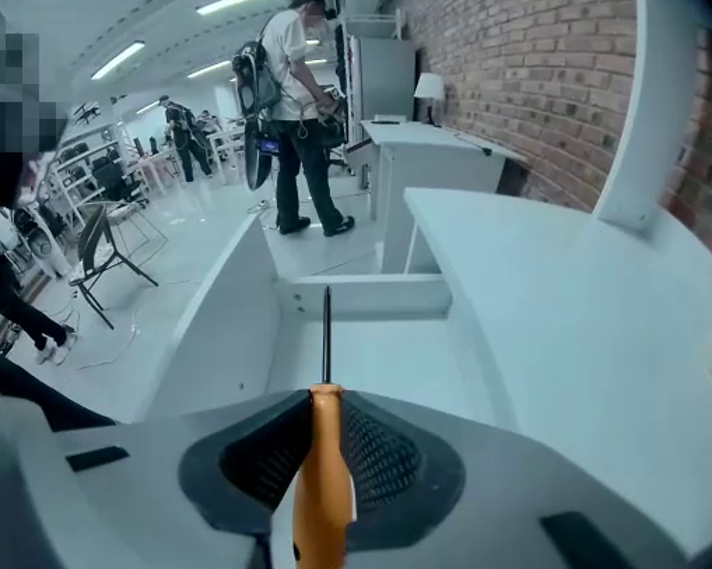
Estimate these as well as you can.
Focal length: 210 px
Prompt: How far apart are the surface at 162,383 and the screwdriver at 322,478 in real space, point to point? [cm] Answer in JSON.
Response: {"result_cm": 11.7}

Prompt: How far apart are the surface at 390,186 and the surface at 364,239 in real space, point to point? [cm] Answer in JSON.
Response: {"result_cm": 77.1}

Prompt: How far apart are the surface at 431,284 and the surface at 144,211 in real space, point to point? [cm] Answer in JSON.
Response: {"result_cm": 425.6}

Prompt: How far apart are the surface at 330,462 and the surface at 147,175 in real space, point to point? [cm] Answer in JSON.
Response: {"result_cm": 502.6}

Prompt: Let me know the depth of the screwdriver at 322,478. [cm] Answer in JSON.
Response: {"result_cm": 8.3}

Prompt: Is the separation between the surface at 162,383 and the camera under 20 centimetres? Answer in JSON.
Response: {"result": true}

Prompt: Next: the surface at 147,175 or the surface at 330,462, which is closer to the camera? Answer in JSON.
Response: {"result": "surface at 330,462"}

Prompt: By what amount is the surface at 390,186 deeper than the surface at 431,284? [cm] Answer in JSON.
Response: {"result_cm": 46.1}

